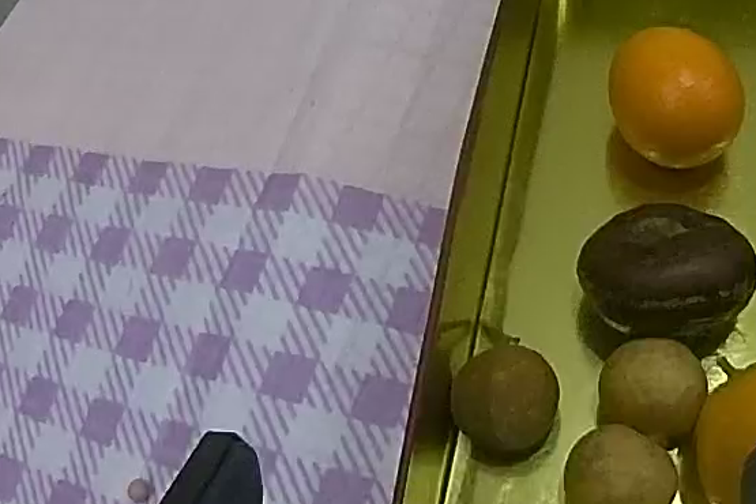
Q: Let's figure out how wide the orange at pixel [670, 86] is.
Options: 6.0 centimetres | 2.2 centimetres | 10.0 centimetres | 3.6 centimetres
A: 3.6 centimetres
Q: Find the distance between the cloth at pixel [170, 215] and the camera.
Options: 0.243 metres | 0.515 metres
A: 0.243 metres
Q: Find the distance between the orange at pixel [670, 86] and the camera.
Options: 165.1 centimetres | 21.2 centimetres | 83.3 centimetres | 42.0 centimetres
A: 21.2 centimetres
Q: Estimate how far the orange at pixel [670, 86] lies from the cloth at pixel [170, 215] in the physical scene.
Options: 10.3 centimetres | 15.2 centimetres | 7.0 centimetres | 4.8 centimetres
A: 15.2 centimetres
